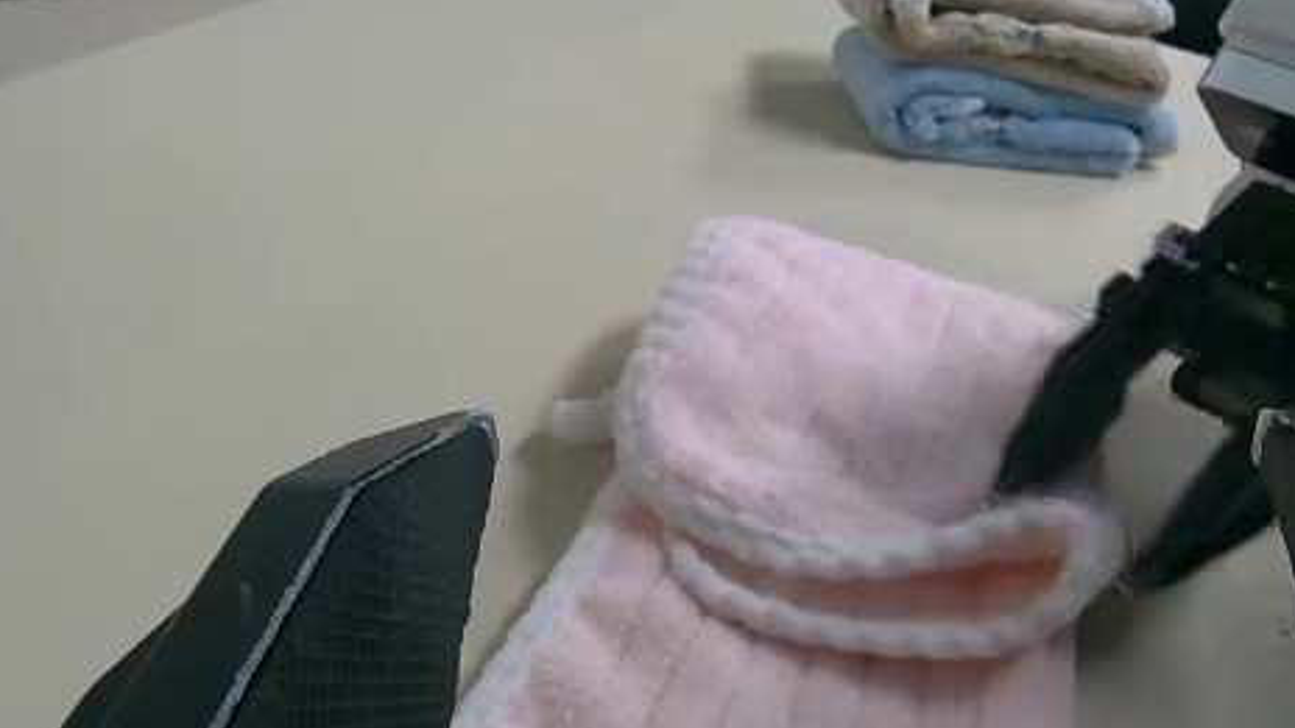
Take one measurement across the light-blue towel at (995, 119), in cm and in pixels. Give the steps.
True size ≈ 15.8 cm
Edges: (843, 81), (1149, 159)
Size in pixels = sqrt((1149 - 843)^2 + (159 - 81)^2) = 316 px
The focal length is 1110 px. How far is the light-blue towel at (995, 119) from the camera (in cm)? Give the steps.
Distance = focal length * true size / size in pixels = 1110 * 15.8 / 316 = 55.5 cm
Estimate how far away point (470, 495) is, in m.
0.098
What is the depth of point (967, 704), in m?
0.238
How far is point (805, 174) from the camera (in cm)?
50.3
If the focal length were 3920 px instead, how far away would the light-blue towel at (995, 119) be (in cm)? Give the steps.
Distance = focal length * true size / size in pixels = 3920 * 15.8 / 316 = 196.0 cm
